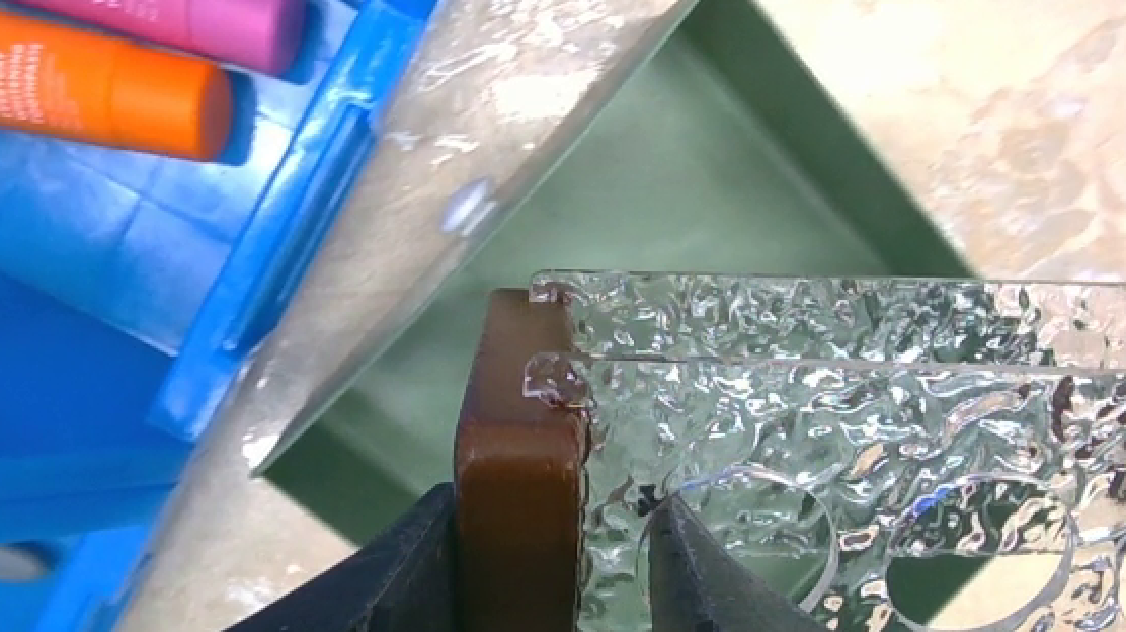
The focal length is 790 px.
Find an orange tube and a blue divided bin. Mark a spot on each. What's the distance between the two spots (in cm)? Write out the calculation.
Orange tube: pixel (15, 71), depth ≈ 20.6 cm
Blue divided bin: pixel (114, 280), depth ≈ 24.8 cm
Gap in the image plane ≈ 5.0 cm
Depth gap = 24.8 - 20.6 = 4.2 cm
Straight-line distance = sqrt(gap in the image plane^2 + depth gap^2) = sqrt(5.0^2 + 4.2^2) = 6.5 cm
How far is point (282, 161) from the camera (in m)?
0.201
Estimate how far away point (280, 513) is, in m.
0.279
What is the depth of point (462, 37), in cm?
25.2
